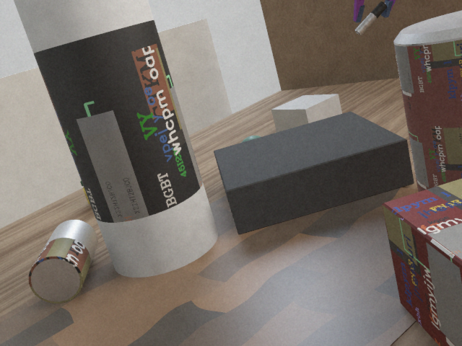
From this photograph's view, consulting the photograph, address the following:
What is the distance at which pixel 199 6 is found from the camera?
3151 mm

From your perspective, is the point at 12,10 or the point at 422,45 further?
the point at 12,10

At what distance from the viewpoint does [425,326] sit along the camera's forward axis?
0.212m

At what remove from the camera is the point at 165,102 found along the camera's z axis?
31.4 centimetres

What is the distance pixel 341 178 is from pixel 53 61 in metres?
0.196

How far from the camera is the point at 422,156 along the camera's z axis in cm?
27.2

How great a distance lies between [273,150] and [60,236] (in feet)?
0.554

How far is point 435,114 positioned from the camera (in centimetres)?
25.3

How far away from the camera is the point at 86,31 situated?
282mm

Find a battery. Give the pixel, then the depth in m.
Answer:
[63,262], 0.318 m

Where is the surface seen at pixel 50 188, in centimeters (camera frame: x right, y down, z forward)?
(-24.2, 2.1, 69.1)

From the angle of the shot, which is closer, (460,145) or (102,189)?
(460,145)

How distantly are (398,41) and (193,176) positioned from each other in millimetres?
148

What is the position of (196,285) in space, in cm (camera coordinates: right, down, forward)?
(-2.0, 6.6, 30.3)

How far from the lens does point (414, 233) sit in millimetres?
194

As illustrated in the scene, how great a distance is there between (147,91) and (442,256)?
192 mm

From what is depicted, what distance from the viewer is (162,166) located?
31.3 cm

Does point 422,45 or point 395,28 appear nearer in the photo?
point 422,45
